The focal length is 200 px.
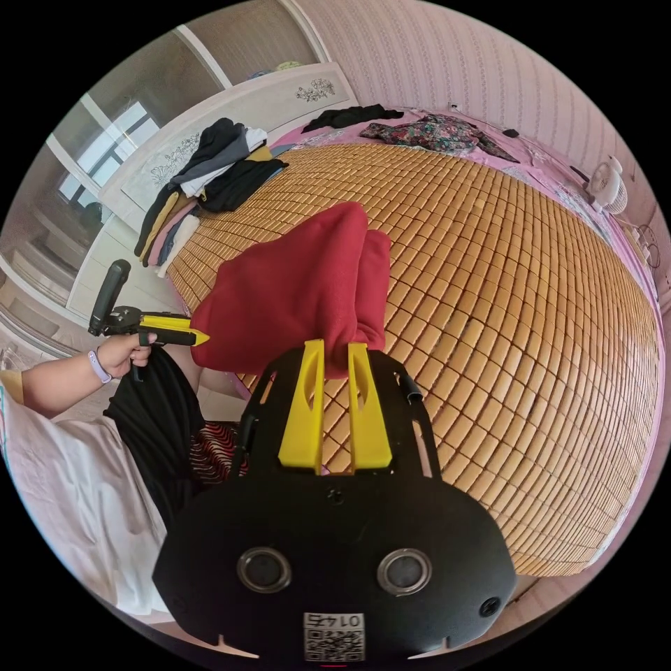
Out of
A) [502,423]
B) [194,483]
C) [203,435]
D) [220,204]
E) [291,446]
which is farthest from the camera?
[220,204]

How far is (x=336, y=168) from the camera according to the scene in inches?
20.06

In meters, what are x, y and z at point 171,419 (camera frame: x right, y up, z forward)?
(-0.362, -0.171, 0.323)

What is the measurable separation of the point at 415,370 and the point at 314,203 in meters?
0.495

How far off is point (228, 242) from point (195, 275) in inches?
6.00

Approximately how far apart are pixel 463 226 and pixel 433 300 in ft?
0.709

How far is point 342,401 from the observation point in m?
0.273

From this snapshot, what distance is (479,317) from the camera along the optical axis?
0.820 feet

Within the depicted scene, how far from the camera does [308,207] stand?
0.458 metres

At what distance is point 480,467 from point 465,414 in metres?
0.082

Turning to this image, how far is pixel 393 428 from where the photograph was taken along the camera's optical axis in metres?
0.068

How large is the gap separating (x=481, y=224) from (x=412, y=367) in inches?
13.88

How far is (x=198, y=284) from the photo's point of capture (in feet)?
1.608

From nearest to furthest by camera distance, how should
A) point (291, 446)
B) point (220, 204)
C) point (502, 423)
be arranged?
point (291, 446)
point (502, 423)
point (220, 204)

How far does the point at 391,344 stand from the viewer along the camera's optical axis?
0.927 feet

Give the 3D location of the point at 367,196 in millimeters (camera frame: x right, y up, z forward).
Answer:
(81, 372, 418)

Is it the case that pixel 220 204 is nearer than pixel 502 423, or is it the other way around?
pixel 502 423

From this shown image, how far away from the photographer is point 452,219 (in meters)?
0.332

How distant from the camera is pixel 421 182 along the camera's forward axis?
0.391 meters

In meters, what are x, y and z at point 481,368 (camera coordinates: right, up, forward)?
(0.205, -0.037, 0.229)

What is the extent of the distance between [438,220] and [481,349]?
0.946 feet

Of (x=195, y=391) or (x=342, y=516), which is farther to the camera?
(x=195, y=391)
